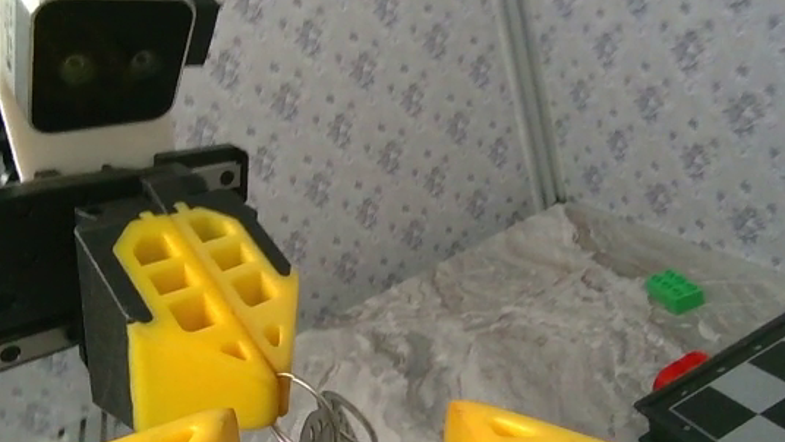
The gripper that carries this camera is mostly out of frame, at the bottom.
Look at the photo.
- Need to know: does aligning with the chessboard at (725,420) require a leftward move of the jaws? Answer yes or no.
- No.
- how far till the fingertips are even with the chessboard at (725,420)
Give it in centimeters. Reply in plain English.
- Only counting the approach direction, the chessboard at (725,420) is forward of the fingertip plane by 24.4 cm.
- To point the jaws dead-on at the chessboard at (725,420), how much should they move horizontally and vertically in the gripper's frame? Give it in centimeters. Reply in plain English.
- The sideways and vertical offset from the gripper's axis to the chessboard at (725,420) is 28.9 cm to the right and 24.4 cm down.
